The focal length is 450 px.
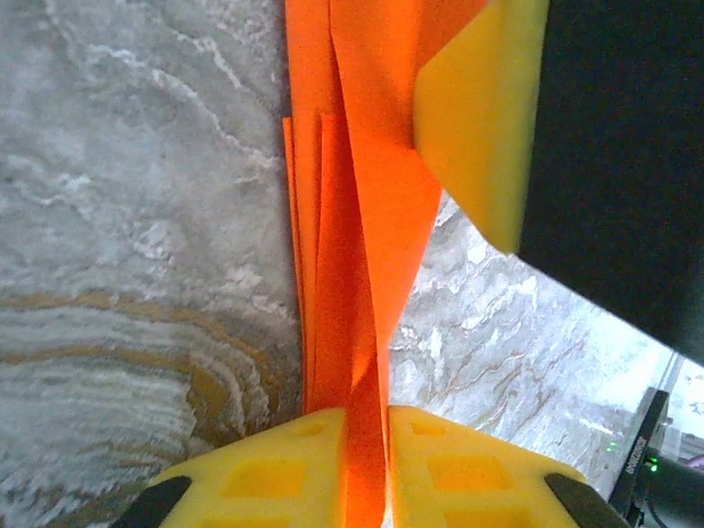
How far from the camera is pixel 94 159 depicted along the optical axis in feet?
0.187

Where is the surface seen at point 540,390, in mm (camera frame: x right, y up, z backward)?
(81, -55, -190)

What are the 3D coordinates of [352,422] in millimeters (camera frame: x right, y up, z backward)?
(0, -34, -96)

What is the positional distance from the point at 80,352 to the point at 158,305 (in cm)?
1.2

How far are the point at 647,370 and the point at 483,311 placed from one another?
0.328 metres

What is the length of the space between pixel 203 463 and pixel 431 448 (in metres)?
0.035

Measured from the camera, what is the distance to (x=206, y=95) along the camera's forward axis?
0.217 ft

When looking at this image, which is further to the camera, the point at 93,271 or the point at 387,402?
the point at 387,402

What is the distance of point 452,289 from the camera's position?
0.409 feet

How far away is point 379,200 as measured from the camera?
0.092 meters

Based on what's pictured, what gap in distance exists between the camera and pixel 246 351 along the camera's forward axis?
7.9cm

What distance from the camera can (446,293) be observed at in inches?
4.84

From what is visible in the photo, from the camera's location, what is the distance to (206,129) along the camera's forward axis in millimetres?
67

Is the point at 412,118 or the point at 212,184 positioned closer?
the point at 212,184

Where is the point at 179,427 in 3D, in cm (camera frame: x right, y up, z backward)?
(-2.8, -2.6, -7.1)

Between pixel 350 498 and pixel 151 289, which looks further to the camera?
pixel 350 498

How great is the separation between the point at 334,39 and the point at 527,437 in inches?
6.91

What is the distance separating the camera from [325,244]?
0.085 m

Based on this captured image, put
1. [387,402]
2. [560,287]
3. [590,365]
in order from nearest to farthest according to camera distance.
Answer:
[387,402], [560,287], [590,365]

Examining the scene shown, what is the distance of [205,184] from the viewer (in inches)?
2.69

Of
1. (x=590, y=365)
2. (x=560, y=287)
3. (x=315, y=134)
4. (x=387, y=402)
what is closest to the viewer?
(x=315, y=134)

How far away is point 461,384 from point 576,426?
145 mm

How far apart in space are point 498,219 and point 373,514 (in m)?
0.075
